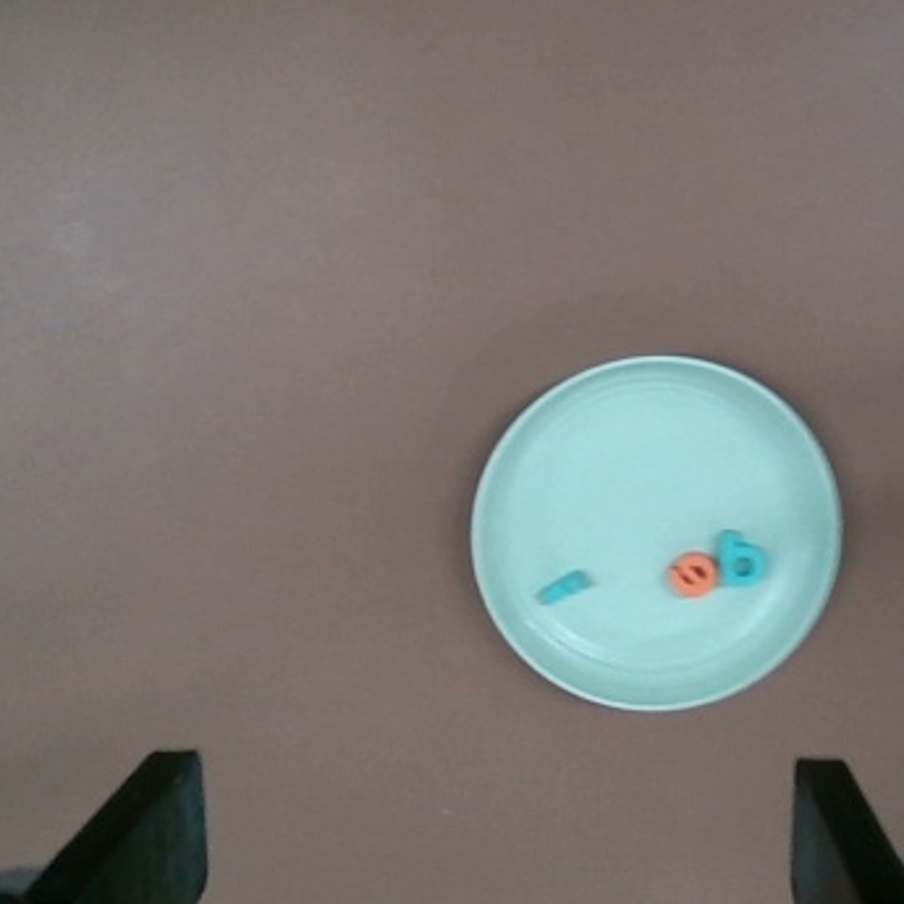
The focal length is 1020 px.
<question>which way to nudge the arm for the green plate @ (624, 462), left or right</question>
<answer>right</answer>
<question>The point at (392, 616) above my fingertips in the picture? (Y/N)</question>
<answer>Y</answer>
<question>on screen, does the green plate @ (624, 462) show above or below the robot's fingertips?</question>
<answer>above</answer>
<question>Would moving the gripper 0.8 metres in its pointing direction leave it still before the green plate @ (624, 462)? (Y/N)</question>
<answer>N</answer>
